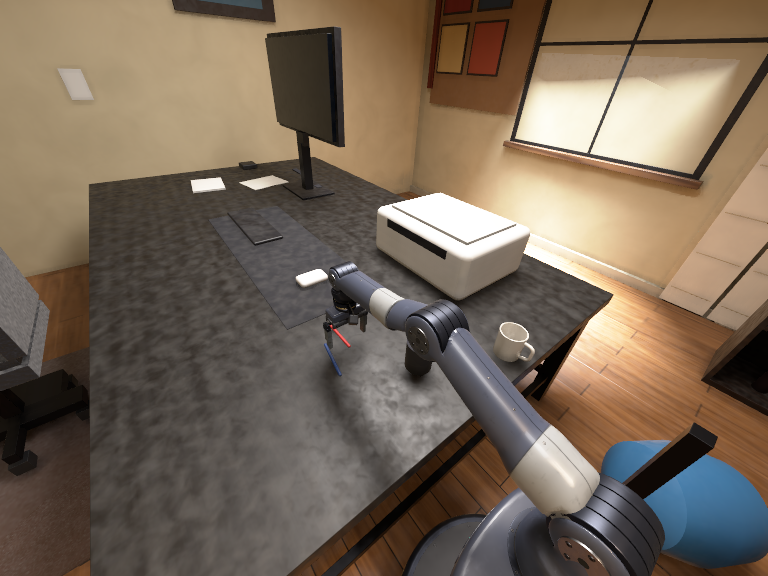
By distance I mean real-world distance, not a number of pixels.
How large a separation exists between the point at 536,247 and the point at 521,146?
3.377 feet

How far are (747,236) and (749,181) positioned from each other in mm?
361

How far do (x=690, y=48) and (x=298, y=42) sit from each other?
99.33 inches

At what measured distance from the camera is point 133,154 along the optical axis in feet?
8.051

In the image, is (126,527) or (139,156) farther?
(139,156)

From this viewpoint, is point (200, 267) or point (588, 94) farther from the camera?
point (588, 94)

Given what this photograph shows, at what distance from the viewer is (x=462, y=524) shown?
100.8cm

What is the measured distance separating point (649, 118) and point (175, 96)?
3679 millimetres

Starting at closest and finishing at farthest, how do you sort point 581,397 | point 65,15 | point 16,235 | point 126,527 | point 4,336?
point 126,527 < point 4,336 < point 581,397 < point 65,15 < point 16,235

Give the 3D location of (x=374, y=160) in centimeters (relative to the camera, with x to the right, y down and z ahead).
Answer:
(-12.2, -163.9, 388.9)

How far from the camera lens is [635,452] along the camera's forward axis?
45.52 inches

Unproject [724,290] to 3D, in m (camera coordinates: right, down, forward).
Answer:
(2.482, 0.018, 2.205)

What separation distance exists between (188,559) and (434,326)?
2.010 feet

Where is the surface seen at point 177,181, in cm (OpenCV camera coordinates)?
(-150.9, -77.8, 221.0)

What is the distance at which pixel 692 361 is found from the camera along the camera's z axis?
1.989 meters

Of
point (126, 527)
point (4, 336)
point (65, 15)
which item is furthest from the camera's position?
point (65, 15)

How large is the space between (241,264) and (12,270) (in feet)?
3.009

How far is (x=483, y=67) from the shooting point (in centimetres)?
305.1

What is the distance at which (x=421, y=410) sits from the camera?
806mm

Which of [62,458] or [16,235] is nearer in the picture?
[62,458]

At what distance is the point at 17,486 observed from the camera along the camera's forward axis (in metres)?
1.253

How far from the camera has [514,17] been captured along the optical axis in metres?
2.707

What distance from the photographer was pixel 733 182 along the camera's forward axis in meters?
2.034
